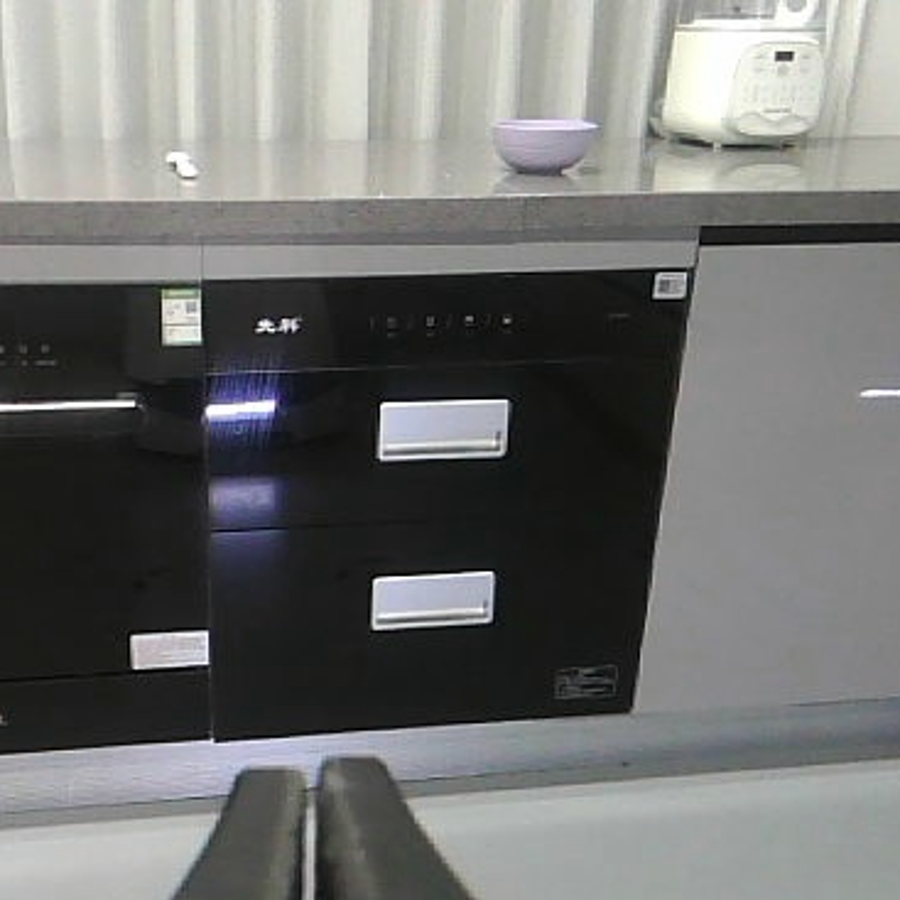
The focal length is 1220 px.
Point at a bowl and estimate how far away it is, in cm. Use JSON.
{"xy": [548, 145], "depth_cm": 150.3}
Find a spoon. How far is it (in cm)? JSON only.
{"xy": [185, 165], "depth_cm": 153.3}
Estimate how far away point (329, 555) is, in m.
1.546
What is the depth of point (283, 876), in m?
0.094
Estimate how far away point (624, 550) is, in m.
1.607
